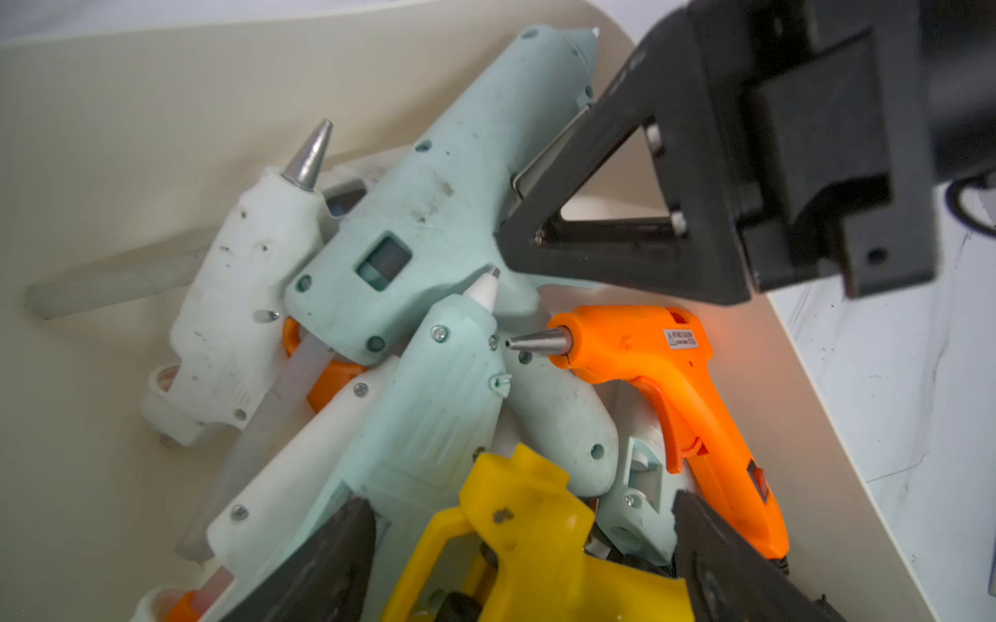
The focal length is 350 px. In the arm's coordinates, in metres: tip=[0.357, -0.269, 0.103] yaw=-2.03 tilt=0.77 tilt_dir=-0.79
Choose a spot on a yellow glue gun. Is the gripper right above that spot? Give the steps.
Yellow glue gun: pixel (539, 570)
Where the gripper would land: (515, 509)
Error right in the picture ~ 0.000 m
Error up in the picture ~ -0.008 m
Picture right, in the arm's axes = (cos(yaw), sin(yaw)) = (cos(-2.03), sin(-2.03)) = (-0.443, -0.896)
Picture up, in the arm's axes = (-sin(yaw), cos(yaw)) = (0.896, -0.443)
Move = error right * picture right + error up * picture up = 0.000 * (-0.443, -0.896) + (-0.008) * (0.896, -0.443) = (-0.007, 0.004) m
Target = tip + move = (0.357, -0.269) + (-0.007, 0.004) = (0.350, -0.265) m
Distance to move = sqrt((-0.007)**2 + 0.004**2) = 0.008 m
Lined up (within 0.02 m)? 0.008 < 0.02, so yes
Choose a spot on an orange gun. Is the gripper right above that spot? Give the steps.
Orange gun: pixel (647, 350)
Where the gripper would land: (515, 509)
Error right in the picture ~ 0.056 m
Error up in the picture ~ 0.044 m
Picture right, in the arm's axes = (cos(yaw), sin(yaw)) = (cos(-2.03), sin(-2.03)) = (-0.443, -0.896)
Picture up, in the arm's axes = (-sin(yaw), cos(yaw)) = (0.896, -0.443)
Move = error right * picture right + error up * picture up = 0.056 * (-0.443, -0.896) + 0.044 * (0.896, -0.443) = (0.015, -0.070) m
Target = tip + move = (0.357, -0.269) + (0.015, -0.070) = (0.372, -0.339) m
Distance to move = sqrt(0.015**2 + (-0.070)**2) = 0.072 m
Lined up (within 0.02 m)? 0.072 >= 0.02, so no
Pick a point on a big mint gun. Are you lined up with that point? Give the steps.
Big mint gun: pixel (431, 215)
Where the gripper would land: (515, 509)
Error right in the picture ~ -0.026 m
Error up in the picture ~ 0.083 m
Picture right, in the arm's axes = (cos(yaw), sin(yaw)) = (cos(-2.03), sin(-2.03)) = (-0.443, -0.896)
Picture up, in the arm's axes = (-sin(yaw), cos(yaw)) = (0.896, -0.443)
Move = error right * picture right + error up * picture up = -0.026 * (-0.443, -0.896) + 0.083 * (0.896, -0.443) = (0.086, -0.013) m
Target = tip + move = (0.357, -0.269) + (0.086, -0.013) = (0.443, -0.282) m
Distance to move = sqrt(0.086**2 + (-0.013)**2) = 0.087 m
Lined up (within 0.02 m)? 0.087 >= 0.02, so no
